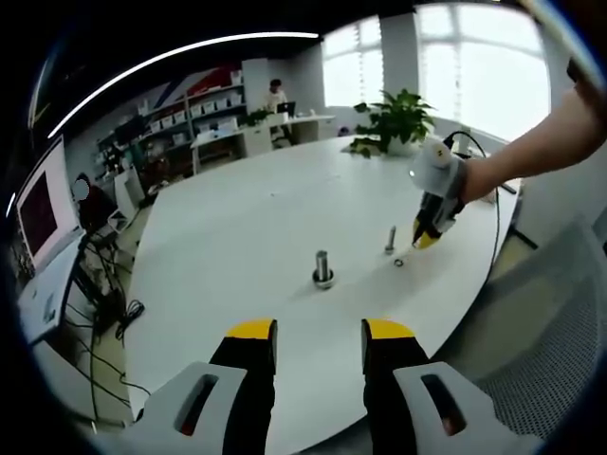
- How far off is the point at (327, 81) from the point at (392, 82)? Measure in feet. Format: JSON
- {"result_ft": 6.2}
- What distance separates the point at (327, 81) from the camera? Measure in feet. Format: JSON
- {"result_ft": 11.2}
- Judge whether the point at (335, 180) lies more than 5 feet away from the camera. Format: JSON
- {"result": false}
- Could you estimate how far the point at (241, 156) is from the camera? Measure in feet. Format: JSON
- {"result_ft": 10.4}
- Which is more close to camera, the point at (392, 82) or the point at (303, 401)? Format: JSON
- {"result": "point at (303, 401)"}
- With the point at (262, 234) as zero, what's the depth of the point at (359, 92)? Measure in feet. Format: JSON
- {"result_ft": 8.1}
- Determine the distance from the point at (241, 156) to the point at (303, 401). Measure in feet. Format: JSON
- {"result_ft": 11.8}
